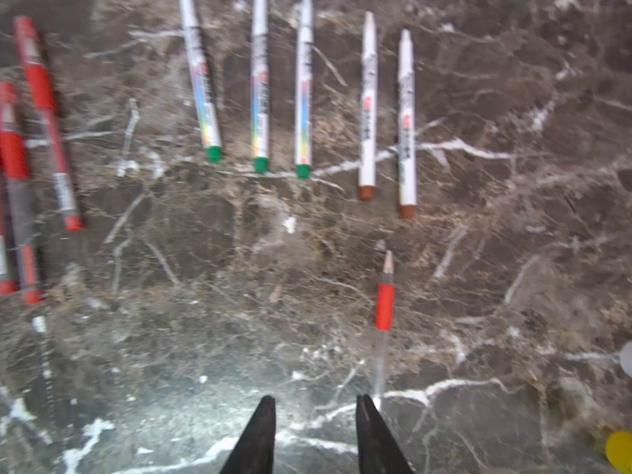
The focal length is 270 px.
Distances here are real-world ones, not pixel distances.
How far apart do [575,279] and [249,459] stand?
24.7 cm

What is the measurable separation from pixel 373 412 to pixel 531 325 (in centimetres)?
18.6

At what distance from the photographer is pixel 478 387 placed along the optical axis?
0.190 m

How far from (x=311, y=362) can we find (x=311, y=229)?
3.50 inches

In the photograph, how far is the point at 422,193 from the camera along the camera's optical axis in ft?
0.645

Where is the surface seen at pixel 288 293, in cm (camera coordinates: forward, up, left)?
(19.1, -3.8, 1.9)

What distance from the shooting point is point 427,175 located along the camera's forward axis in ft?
0.648

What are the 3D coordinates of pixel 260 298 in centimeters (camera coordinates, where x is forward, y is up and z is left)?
(19.0, -4.1, 4.0)

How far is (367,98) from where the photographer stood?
19.1 cm

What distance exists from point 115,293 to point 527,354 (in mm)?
299

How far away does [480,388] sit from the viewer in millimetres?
190

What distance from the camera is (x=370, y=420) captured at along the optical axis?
70mm

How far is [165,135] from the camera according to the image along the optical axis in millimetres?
196

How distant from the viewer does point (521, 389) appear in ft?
0.626

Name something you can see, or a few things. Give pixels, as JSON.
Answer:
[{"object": "red-gripped clear pen", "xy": [384, 303]}]
